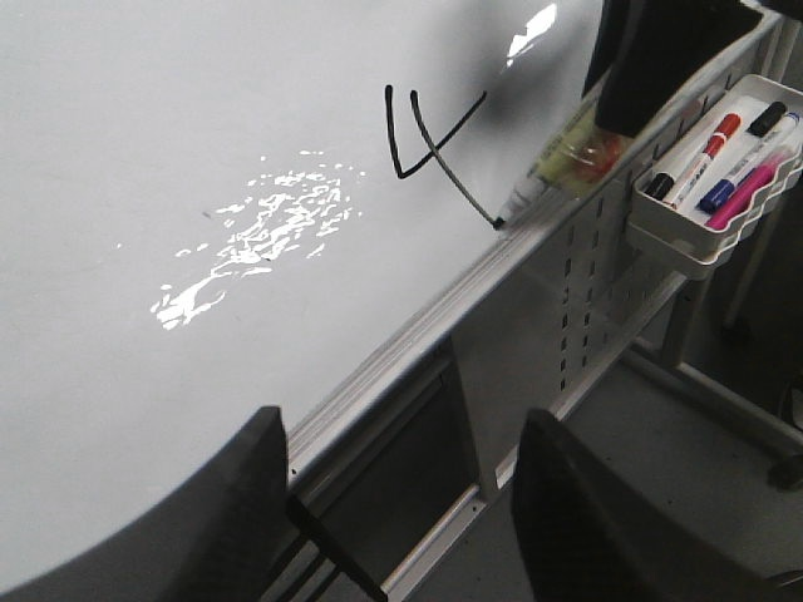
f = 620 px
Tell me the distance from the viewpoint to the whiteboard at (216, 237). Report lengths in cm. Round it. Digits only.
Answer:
28
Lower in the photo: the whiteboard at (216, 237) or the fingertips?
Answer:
the fingertips
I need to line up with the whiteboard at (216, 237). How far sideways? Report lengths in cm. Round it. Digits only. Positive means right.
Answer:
-8
